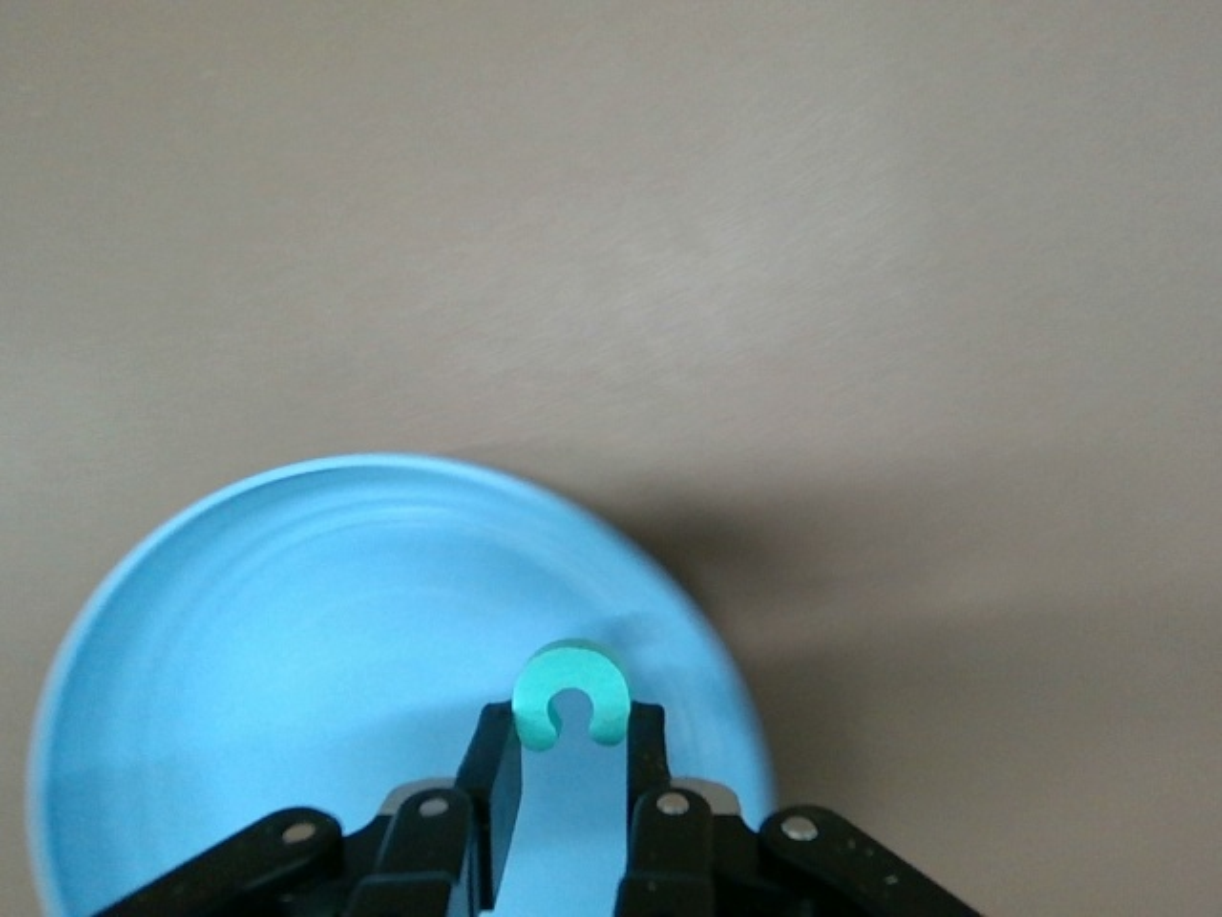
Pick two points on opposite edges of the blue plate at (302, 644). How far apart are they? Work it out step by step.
Actual size ~ 17.8 cm
Edges: (41, 709), (699, 618)
Size in the image = sqrt((699 - 41)**2 + (709 - 618)**2) = 664 px
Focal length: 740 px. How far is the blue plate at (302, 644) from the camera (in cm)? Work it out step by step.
Distance = focal length * actual size / size in the image = 740 * 17.8 / 664 = 19.8 cm
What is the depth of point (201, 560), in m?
0.204
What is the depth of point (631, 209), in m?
0.204
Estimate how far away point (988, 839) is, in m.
0.209
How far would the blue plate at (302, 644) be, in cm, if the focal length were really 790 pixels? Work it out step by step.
Distance = focal length * actual size / size in the image = 790 * 17.8 / 664 = 21.2 cm
